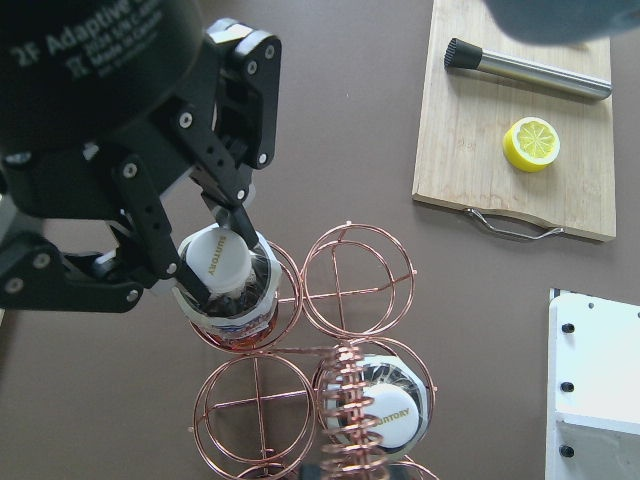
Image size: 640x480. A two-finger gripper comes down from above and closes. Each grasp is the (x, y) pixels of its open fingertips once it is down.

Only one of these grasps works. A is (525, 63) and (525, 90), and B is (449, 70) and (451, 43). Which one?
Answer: A

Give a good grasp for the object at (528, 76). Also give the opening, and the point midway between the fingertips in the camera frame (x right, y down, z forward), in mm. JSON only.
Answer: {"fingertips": [[514, 52], [514, 96]], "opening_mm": 65, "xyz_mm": [237, -207, 568]}

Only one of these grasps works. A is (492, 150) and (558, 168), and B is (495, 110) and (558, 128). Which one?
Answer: A

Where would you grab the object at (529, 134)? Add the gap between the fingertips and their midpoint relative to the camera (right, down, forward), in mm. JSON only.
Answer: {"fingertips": [[503, 122], [550, 173]], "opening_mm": 80, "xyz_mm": [239, -110, 539]}

